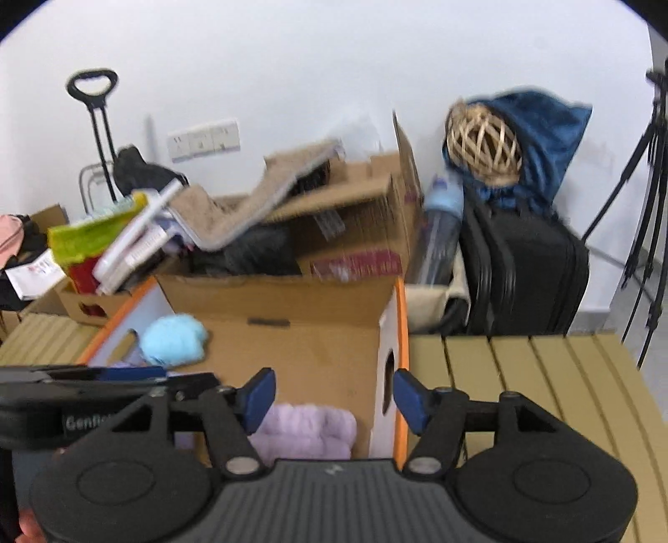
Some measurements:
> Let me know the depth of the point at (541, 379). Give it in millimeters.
286 mm, roughly.
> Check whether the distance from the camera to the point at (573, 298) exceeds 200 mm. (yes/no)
yes
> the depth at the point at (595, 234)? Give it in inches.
About 29.2 in.
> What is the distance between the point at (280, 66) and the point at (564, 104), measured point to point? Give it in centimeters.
~71.7 cm
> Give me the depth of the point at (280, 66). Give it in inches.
The camera is 25.5 in from the point at (280, 66).
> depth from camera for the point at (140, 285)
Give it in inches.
It's 14.6 in away.
